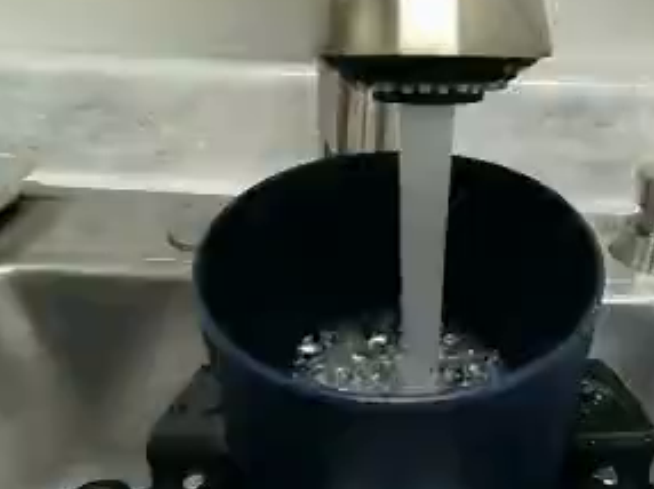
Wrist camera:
What is the distance between the camera and the spot at 163,147?
45.1 cm
Tell me how far it is between the spot at 101,51 and the spot at 163,147.
8.7 cm
Give me the range from the camera to the spot at 19,252.
38.4 cm
Which object, the spot at 1,58 or the spot at 154,305, has more distance to the camera?
The spot at 1,58
